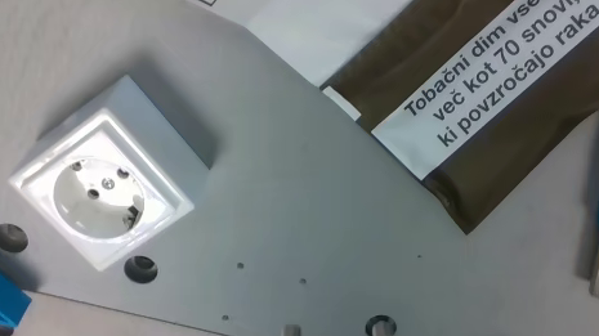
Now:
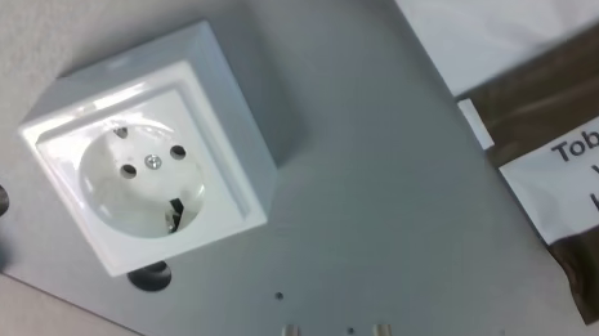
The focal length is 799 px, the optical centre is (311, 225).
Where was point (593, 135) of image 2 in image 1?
[429, 91]
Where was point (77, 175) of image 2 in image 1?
[54, 203]
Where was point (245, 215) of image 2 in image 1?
[176, 206]
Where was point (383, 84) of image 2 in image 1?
[266, 89]
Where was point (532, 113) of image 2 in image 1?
[381, 85]
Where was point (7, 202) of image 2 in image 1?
[26, 239]
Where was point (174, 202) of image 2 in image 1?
[131, 209]
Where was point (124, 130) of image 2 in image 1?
[77, 165]
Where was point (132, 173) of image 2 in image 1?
[96, 194]
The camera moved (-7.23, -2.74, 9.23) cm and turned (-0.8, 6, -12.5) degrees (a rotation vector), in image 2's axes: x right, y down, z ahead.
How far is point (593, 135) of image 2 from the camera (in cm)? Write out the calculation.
Match in image 1: (429, 91)
Lens distortion: small
Without the rotation = (429, 91) rotated by (0.8, -6, 12.5) degrees = (372, 101)
Parallax in x = 372 − 593 = -221 px
Pixels from centre = 372 − 311 = 61 px
Depth = (focal length × move right − pixels from centre × move ahead) / parallax = (799 × (-7.23) − 61 × 9.23) / (-221) = (-5776.77 − 563.03) / (-221) = -6339.8 / (-221) = 28.7 cm
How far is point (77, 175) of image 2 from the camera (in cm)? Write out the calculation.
Match in image 1: (54, 203)
Lens distortion: small
Without the rotation = (54, 203) rotated by (0.8, -6, 12.5) degrees = (-29, 124)
Parallax in x = -29 − 77 = -106 px
Pixels from centre = -29 − 311 = -340 px
Depth = (focal length × move right − pixels from centre × move ahead) / parallax = (799 × (-7.23) − (-340) × 9.23) / (-106) = (-5776.77 − (-3138.2)) / (-106) = -2638.57 / (-106) = 24.9 cm
